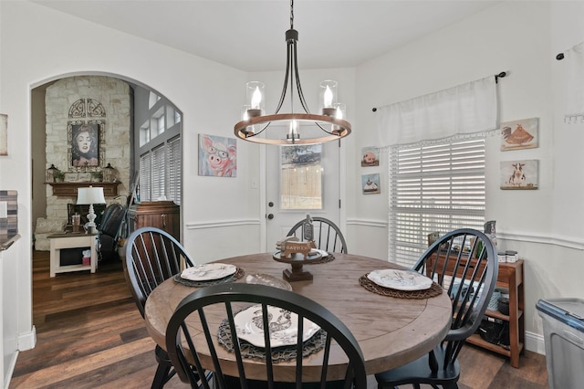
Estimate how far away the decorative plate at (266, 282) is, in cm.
130.1
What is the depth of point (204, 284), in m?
1.333
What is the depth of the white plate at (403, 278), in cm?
133.8
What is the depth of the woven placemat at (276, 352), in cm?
77.2
